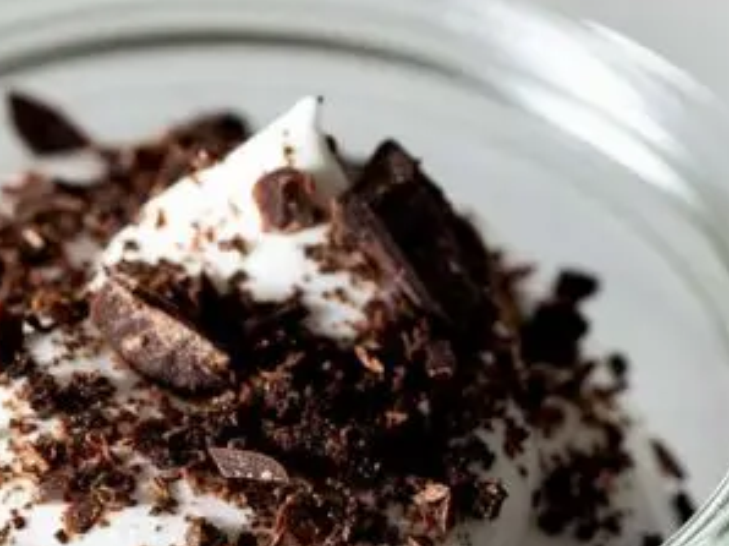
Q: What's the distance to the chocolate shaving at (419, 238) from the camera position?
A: The depth is 245mm.
